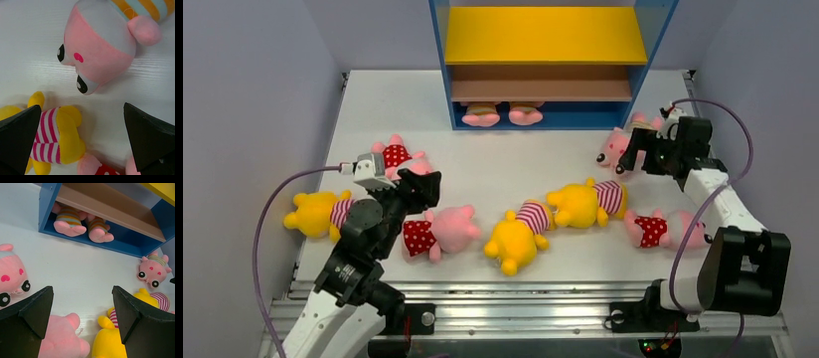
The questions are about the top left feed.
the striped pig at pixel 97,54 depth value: 16.3 cm
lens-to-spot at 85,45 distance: 16.4 cm
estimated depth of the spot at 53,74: 26.9 cm
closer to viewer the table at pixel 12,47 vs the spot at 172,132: the spot at 172,132
